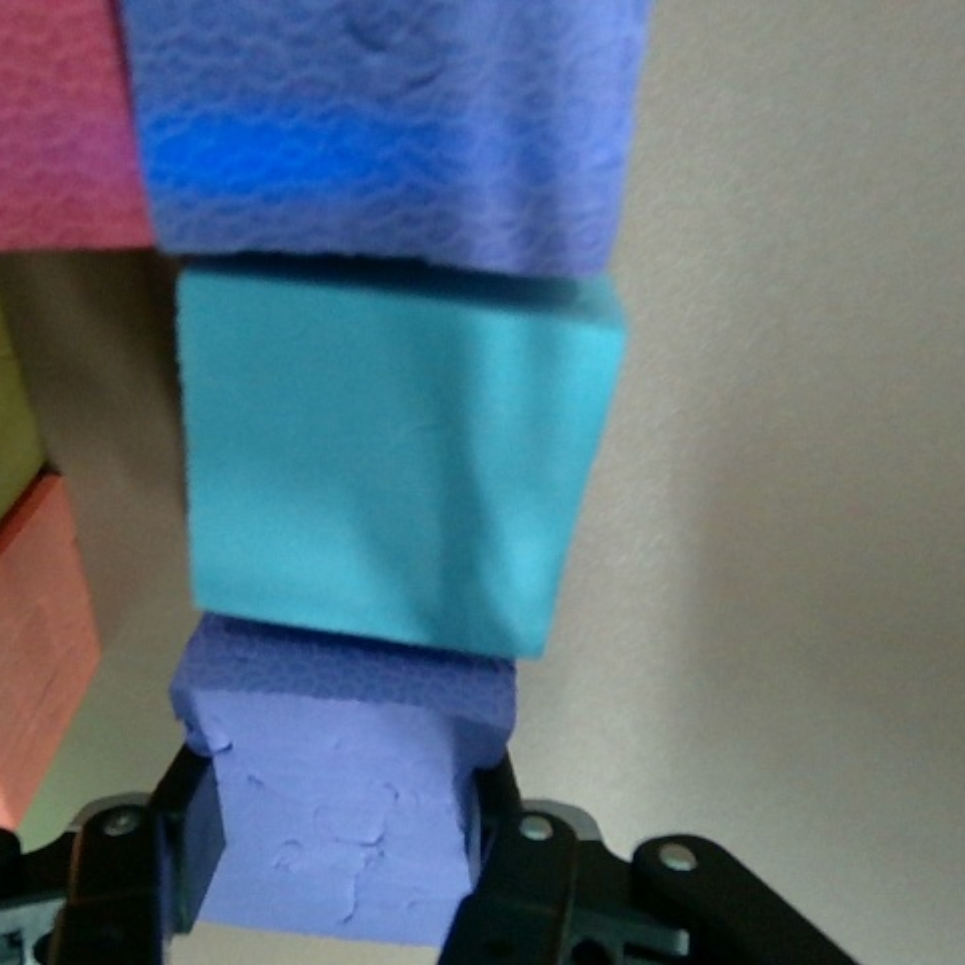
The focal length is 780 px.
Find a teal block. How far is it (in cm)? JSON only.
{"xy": [395, 417], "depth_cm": 11.1}
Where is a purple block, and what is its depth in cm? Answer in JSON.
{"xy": [447, 131], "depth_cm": 8.9}
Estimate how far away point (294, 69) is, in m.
0.087
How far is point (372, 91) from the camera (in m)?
0.088
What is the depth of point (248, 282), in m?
0.104
